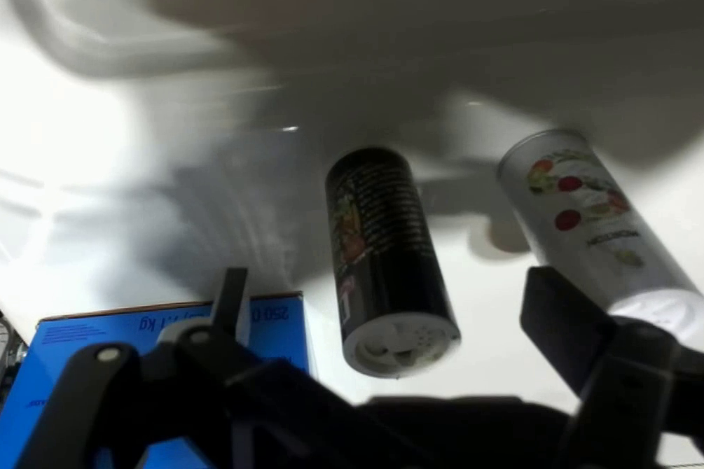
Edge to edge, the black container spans 0.037 meters.
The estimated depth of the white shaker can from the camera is 0.178 meters.
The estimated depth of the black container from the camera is 0.165 meters.
